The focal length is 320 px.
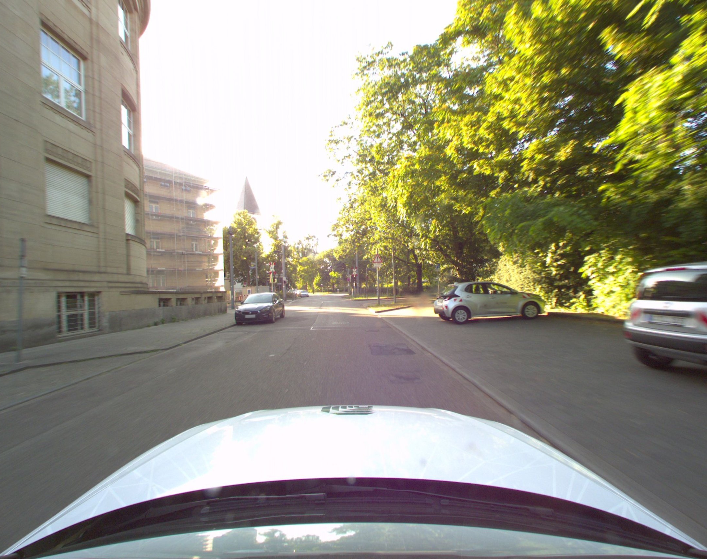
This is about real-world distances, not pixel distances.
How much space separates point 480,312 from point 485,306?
0.89ft

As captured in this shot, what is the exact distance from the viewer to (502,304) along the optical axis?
11.6 m

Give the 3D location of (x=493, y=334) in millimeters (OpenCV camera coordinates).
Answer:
(3843, 1500, 8832)

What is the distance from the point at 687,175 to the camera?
7272 millimetres

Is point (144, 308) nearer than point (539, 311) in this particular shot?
No

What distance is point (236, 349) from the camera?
8.33m

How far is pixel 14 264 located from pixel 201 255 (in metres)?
30.5

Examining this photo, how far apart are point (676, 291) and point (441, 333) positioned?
19.0 feet

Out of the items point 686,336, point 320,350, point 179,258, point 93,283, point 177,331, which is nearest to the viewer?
point 686,336

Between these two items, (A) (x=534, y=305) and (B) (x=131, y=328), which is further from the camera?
(B) (x=131, y=328)

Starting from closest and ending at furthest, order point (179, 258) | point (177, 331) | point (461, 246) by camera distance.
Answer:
point (177, 331)
point (461, 246)
point (179, 258)

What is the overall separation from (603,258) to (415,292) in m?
26.4

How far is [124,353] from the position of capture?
321 inches

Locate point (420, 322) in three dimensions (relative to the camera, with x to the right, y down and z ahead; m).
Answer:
(2.66, 1.70, 12.64)

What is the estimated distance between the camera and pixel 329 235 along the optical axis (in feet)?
105

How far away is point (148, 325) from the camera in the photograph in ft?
43.8

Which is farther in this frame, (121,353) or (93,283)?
(93,283)

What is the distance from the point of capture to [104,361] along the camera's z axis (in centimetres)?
733

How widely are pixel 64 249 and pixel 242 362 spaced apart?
826cm

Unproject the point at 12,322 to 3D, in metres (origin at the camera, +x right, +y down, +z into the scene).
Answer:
(-9.13, 1.13, 8.12)

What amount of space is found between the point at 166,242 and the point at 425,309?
2981 centimetres

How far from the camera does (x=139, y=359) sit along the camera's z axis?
757cm

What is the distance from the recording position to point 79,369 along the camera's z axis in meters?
6.59
